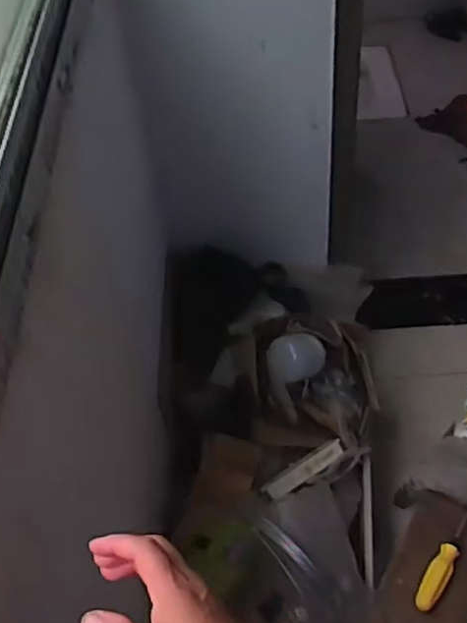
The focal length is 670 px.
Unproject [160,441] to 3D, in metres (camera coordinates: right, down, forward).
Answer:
(-0.138, 0.250, 1.268)

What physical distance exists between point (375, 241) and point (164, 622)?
1.86 m

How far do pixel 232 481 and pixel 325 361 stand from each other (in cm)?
28.8

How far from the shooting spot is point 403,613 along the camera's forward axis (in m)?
0.80

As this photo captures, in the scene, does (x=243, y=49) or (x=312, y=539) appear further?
(x=243, y=49)

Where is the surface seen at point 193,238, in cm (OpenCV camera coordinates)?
(-8.3, -15.2, 150.1)

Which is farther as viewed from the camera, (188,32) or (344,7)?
(188,32)

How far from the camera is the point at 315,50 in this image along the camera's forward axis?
3.878ft

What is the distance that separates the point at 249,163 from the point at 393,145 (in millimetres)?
870

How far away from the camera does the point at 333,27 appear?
1138 millimetres

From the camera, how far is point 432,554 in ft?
2.72

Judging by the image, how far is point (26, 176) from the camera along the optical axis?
73.4 centimetres

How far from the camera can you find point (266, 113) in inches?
51.41

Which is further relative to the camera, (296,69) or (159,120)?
(159,120)

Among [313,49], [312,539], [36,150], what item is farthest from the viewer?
[313,49]

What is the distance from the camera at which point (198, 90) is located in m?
1.36

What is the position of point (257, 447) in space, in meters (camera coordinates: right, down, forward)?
(0.046, 0.266, 1.279)

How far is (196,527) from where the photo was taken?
3.699 feet

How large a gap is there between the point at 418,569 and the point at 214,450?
56.3cm

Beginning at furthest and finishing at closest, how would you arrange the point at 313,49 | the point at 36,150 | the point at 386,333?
1. the point at 386,333
2. the point at 313,49
3. the point at 36,150

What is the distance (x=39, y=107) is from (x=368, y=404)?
29.65 inches

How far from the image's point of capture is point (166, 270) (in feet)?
4.90

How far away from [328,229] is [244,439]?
0.49 meters
